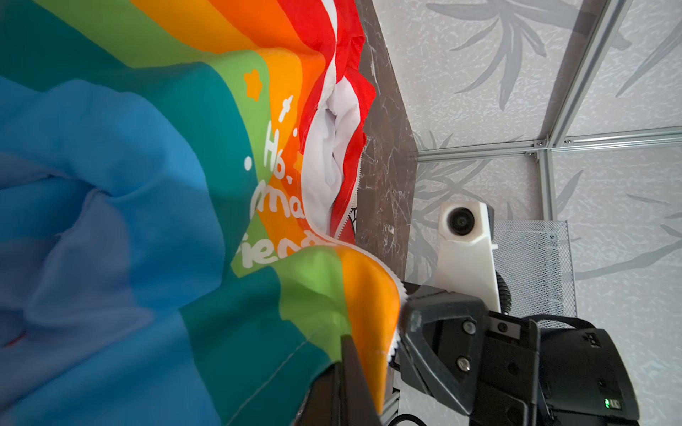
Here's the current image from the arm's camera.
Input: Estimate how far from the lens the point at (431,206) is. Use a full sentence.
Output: From where the picture was taken, the point at (431,206) is about 84.1 centimetres away.
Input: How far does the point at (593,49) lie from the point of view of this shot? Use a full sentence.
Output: The depth of the point at (593,49) is 45.8 centimetres.
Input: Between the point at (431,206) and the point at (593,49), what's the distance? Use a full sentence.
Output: The distance separating the point at (431,206) and the point at (593,49) is roughly 49.8 centimetres.
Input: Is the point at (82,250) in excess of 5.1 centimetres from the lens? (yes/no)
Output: Yes.
